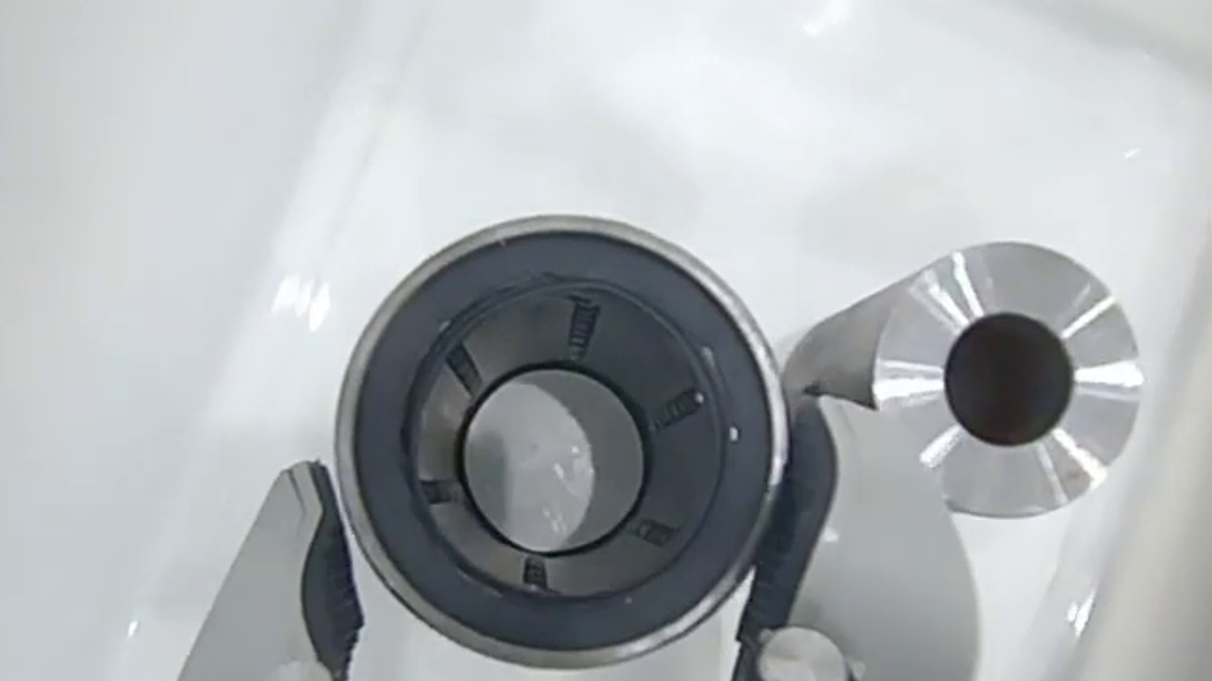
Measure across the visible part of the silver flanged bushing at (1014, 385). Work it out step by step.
Real span ≈ 3.9 cm
Edge pixels: (884, 289), (1115, 459)
Span in the image = √((1115 − 884)² + (459 − 289)²) = 287 px
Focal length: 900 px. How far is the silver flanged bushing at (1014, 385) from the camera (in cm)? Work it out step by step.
Distance from the camera = focal length × real span ÷ span in the image = 900 × 3.9 ÷ 287 = 12.2 cm
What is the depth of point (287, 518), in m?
0.107
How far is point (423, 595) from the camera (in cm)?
9.8
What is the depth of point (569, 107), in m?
0.169
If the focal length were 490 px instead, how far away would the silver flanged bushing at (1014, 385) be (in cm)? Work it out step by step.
Distance from the camera = focal length × real span ÷ span in the image = 490 × 3.9 ÷ 287 = 6.7 cm
